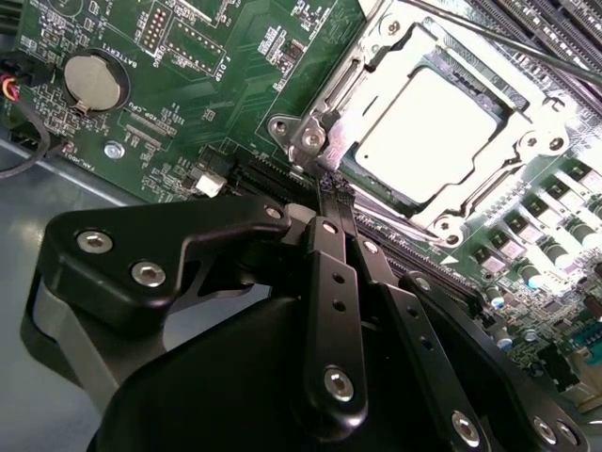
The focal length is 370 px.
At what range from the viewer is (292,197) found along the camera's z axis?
0.159m

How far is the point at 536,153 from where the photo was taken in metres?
0.146

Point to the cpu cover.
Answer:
[376, 132]

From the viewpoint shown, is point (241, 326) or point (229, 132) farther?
point (229, 132)

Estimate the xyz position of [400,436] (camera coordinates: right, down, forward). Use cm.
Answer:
(1.8, 3.9, 6.7)

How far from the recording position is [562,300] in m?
0.191

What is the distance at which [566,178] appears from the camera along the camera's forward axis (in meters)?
0.153

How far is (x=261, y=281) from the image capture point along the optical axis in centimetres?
11.2

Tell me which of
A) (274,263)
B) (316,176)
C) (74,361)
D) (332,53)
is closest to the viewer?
(74,361)

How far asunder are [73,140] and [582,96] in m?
0.197

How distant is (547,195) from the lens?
0.157 meters

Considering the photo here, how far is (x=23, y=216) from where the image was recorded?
5.18 inches

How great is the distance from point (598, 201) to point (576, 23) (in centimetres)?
7.8

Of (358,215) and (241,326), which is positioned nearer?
(241,326)

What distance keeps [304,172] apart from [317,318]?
0.090m

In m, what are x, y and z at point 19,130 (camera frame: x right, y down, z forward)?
(-0.108, -0.036, 0.141)

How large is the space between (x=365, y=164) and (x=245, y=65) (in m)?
0.058

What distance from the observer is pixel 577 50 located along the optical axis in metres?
0.126
